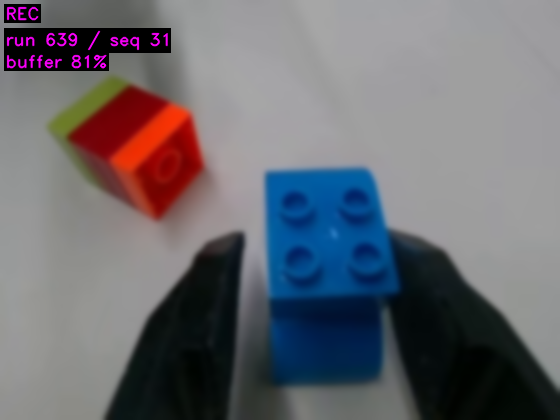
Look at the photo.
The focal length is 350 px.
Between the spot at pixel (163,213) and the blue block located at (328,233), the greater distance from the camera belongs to the spot at pixel (163,213).
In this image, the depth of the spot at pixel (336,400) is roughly 9.9 cm.
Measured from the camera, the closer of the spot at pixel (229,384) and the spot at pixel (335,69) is the spot at pixel (229,384).
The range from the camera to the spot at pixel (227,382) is 7.7 cm.
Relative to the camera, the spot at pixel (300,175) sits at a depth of 9.6 cm.
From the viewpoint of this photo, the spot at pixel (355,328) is 9.1 cm away.
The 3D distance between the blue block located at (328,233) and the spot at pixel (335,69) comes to 12.5 cm.
